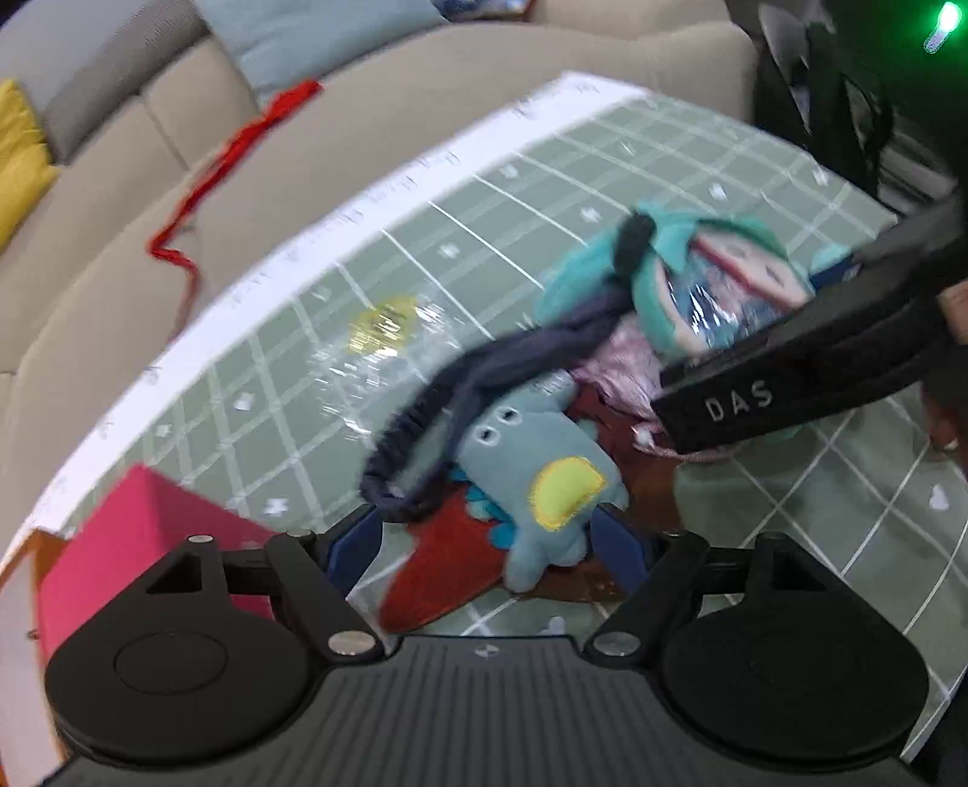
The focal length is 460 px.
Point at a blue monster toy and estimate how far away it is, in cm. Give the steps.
Location: (532, 460)
Edges: (499, 400), (578, 562)
Apparent size = √((578 - 499)² + (562 - 400)²) = 180 px
True size ≈ 7.4 cm
Distance from the camera = focal length × true size / apparent size = 460 × 7.4 / 180 = 18.9 cm
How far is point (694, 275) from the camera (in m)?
0.168
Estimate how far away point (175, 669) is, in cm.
4.5
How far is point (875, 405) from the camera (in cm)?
17.8
